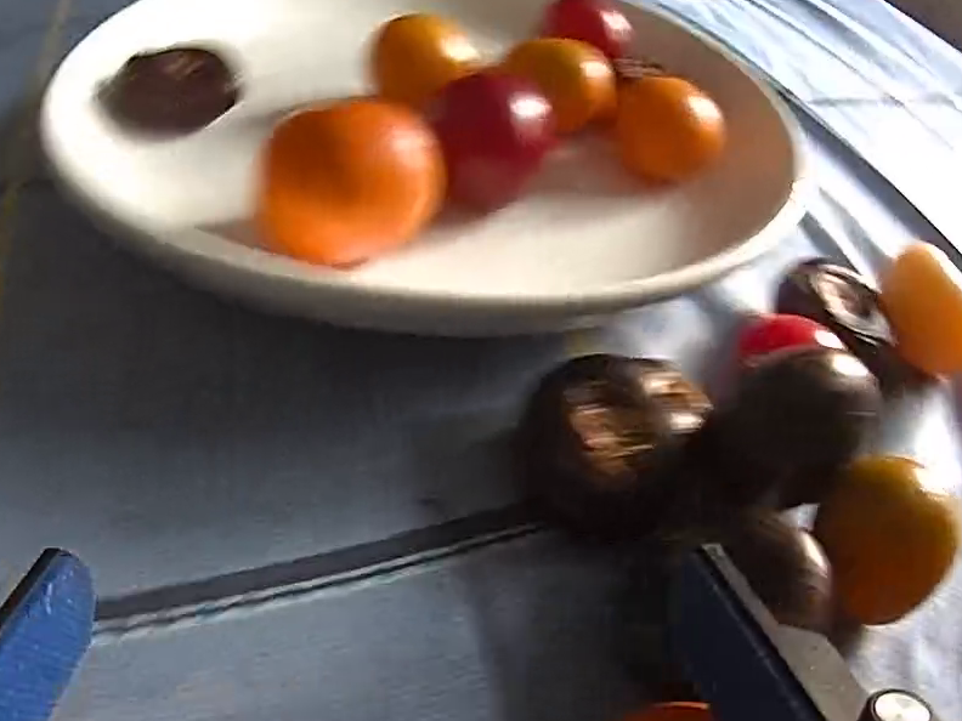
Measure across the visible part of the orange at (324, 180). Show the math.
Real span ≈ 4.6 cm
Endpoints: (260, 175), (443, 190)
Span in the image = √((443 − 260)² + (190 − 175)²) = 184 px
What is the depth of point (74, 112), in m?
0.214
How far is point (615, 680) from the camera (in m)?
0.131
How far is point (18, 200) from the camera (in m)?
0.234
